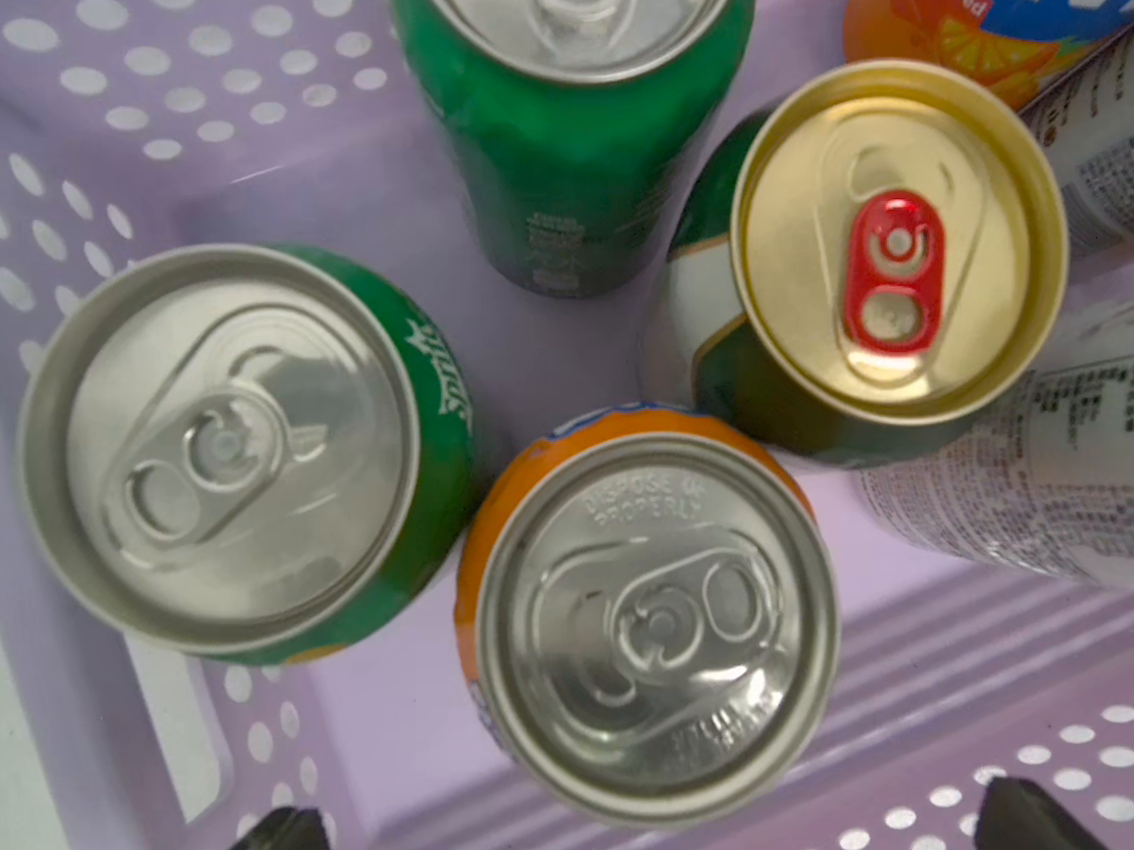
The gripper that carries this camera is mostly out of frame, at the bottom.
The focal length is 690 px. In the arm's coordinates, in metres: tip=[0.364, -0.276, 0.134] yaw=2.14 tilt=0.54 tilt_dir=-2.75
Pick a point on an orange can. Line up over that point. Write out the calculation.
Orange can: at (654, 619)
Spot straight below the gripper: (610, 812)
Error right in the image ~ 0.007 m
Error up in the image ~ 0.026 m
Image right, in the arm's axes = (cos(yaw), sin(yaw)) = (cos(2.14), sin(2.14)) = (-0.539, 0.842)
Image up, in the arm's axes = (-sin(yaw), cos(yaw)) = (-0.842, -0.539)
Move = error right * image right + error up * image up = 0.007 * (-0.539, 0.842) + 0.026 * (-0.842, -0.539) = (-0.026, -0.008) m
New position = tip + move = (0.364, -0.276) + (-0.026, -0.008) = (0.338, -0.284) m
Distance to move = sqrt((-0.026)**2 + (-0.008)**2) = 0.027 m
Lined up to begin with (within 0.02 m)? 0.027 >= 0.02, so no
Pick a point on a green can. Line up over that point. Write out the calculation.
Green can: at (226, 451)
Spot straight below the gripper: (610, 812)
Error right in the image ~ -0.054 m
Error up in the image ~ 0.049 m
Image right, in the arm's axes = (cos(yaw), sin(yaw)) = (cos(2.14), sin(2.14)) = (-0.539, 0.842)
Image up, in the arm's axes = (-sin(yaw), cos(yaw)) = (-0.842, -0.539)
Move = error right * image right + error up * image up = -0.054 * (-0.539, 0.842) + 0.049 * (-0.842, -0.539) = (-0.012, -0.072) m
New position = tip + move = (0.364, -0.276) + (-0.012, -0.072) = (0.352, -0.348) m
Distance to move = sqrt((-0.012)**2 + (-0.072)**2) = 0.073 m
Lined up to begin with (within 0.02 m)? 0.073 >= 0.02, so no
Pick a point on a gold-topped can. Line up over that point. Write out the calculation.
Gold-topped can: at (894, 240)
Spot straight below the gripper: (610, 812)
Error right in the image ~ 0.044 m
Error up in the image ~ 0.079 m
Image right, in the arm's axes = (cos(yaw), sin(yaw)) = (cos(2.14), sin(2.14)) = (-0.539, 0.842)
Image up, in the arm's axes = (-sin(yaw), cos(yaw)) = (-0.842, -0.539)
Move = error right * image right + error up * image up = 0.044 * (-0.539, 0.842) + 0.079 * (-0.842, -0.539) = (-0.090, -0.006) m
New position = tip + move = (0.364, -0.276) + (-0.090, -0.006) = (0.274, -0.282) m
Distance to move = sqrt((-0.090)**2 + (-0.006)**2) = 0.090 m
Lined up to begin with (within 0.02 m)? 0.090 >= 0.02, so no
